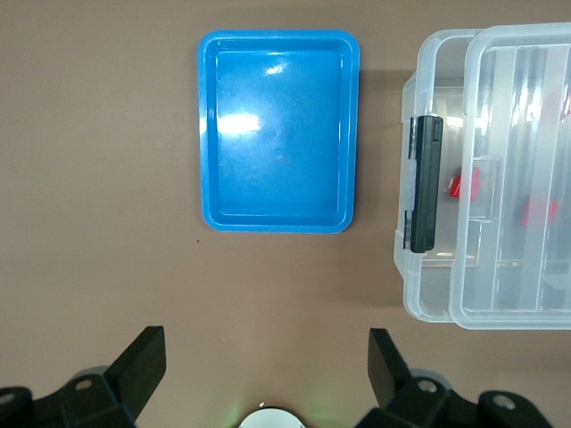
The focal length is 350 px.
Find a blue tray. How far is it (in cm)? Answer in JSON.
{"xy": [278, 91], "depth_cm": 59.3}
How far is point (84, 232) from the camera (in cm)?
65.2
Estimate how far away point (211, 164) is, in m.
0.60
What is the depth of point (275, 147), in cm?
61.1
